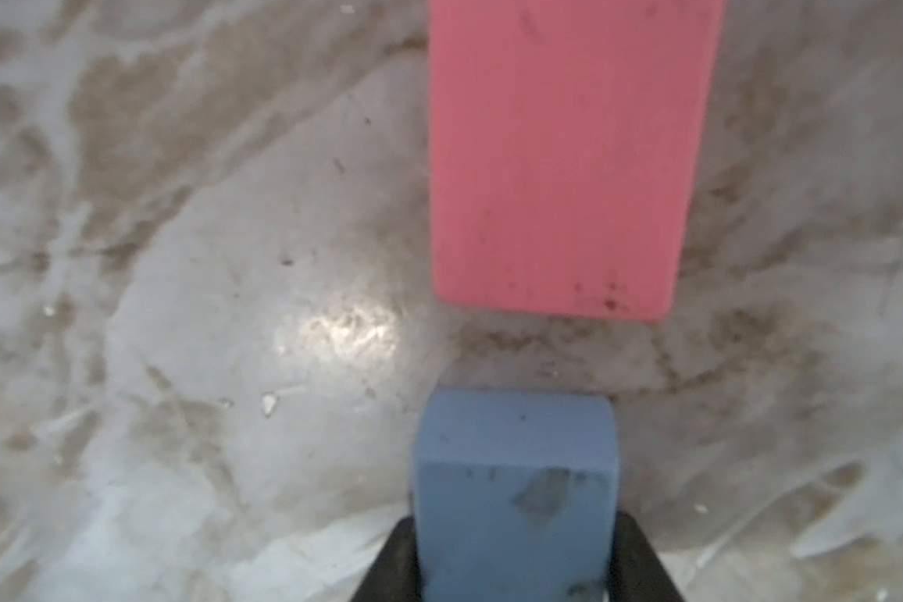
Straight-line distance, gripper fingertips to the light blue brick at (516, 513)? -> About 2.4 cm straight-line.
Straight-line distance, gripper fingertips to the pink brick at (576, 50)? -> About 8.1 cm straight-line.
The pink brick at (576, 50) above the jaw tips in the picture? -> Yes.
